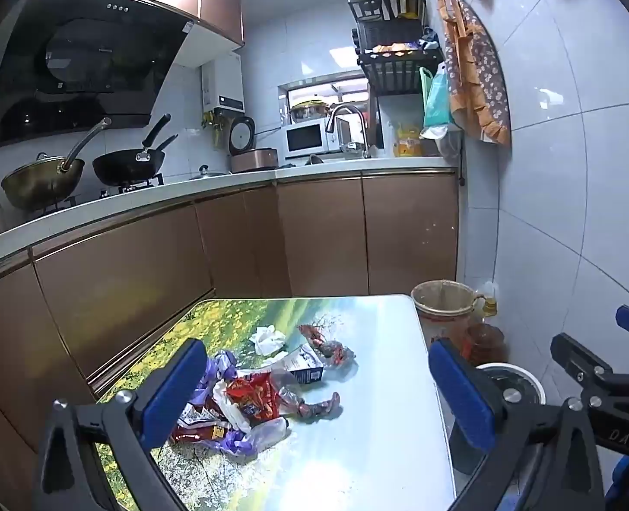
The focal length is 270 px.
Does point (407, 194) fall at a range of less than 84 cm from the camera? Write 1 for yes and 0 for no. 0
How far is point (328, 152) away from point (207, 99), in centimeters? Approximately 91.6 cm.
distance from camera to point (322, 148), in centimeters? 170.1 cm or so.
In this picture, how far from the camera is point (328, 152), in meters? Its depth is about 1.696 m.
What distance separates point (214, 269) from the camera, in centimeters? Looks like 91.7 cm.
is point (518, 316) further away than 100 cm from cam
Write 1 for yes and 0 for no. 0
